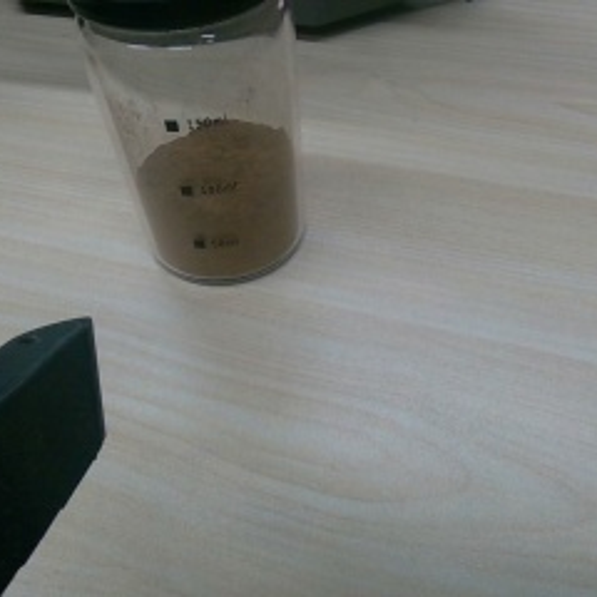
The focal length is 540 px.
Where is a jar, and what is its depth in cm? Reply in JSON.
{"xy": [187, 55], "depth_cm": 14.0}
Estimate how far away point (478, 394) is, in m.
0.169
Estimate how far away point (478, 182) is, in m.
0.237
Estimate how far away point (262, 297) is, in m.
0.197
